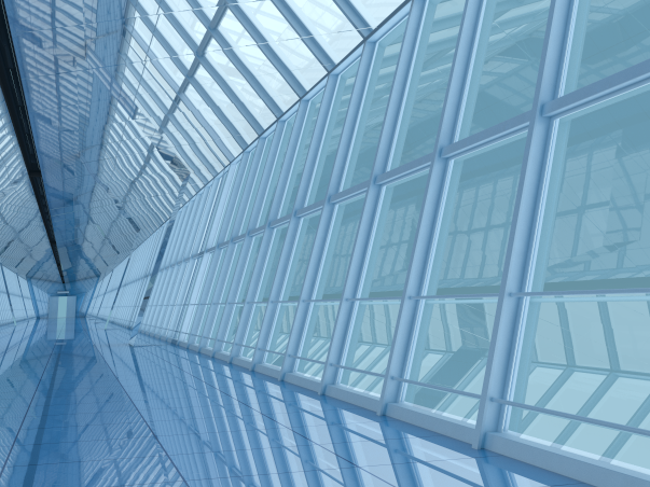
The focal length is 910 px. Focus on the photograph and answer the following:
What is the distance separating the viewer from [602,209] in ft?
128

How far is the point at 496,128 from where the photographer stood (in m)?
7.42

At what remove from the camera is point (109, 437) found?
24.4 feet

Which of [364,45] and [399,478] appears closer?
[399,478]

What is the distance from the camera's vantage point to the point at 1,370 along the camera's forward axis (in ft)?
52.5

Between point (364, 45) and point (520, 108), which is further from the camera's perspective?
point (520, 108)

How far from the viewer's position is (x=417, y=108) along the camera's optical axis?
32.3m

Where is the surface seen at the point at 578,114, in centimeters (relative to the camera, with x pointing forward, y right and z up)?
(3953, 1102, 551)

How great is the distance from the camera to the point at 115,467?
6.11 metres

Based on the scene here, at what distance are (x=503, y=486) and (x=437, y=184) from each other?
3.85m

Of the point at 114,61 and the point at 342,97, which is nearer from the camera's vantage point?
the point at 114,61

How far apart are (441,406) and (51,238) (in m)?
18.2

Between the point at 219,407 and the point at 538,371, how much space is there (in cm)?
2681

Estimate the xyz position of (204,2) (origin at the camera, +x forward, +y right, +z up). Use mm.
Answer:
(9242, -1267, 2464)

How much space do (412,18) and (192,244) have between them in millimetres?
14633

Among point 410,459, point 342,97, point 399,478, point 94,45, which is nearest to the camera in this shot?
point 399,478

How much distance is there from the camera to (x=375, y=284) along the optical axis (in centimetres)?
2667

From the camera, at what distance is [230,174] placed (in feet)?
79.7

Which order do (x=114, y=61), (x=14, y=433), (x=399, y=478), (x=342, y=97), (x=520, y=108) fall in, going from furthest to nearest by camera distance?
(x=520, y=108) > (x=342, y=97) > (x=114, y=61) > (x=14, y=433) > (x=399, y=478)

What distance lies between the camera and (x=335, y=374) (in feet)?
33.7

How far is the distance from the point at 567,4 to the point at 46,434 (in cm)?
524

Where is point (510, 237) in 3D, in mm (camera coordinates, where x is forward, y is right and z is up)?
(6557, 1294, 53)

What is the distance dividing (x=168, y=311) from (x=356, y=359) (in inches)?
203
